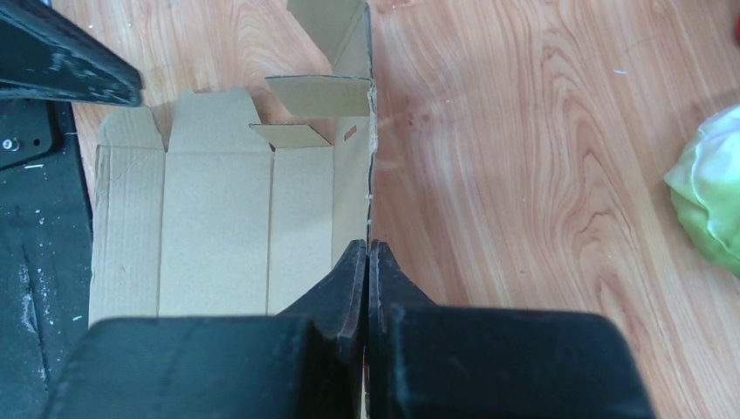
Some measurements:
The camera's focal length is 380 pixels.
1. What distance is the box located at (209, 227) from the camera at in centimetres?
28.6
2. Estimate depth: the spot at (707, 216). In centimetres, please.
18.8
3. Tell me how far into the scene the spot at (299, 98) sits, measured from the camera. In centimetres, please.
14.2
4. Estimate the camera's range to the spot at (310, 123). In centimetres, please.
27.5
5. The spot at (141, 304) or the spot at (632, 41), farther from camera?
spot at (141, 304)
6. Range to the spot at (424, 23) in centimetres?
26.8
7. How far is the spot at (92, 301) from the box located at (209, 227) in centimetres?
11.8
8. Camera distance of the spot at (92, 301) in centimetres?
29.7
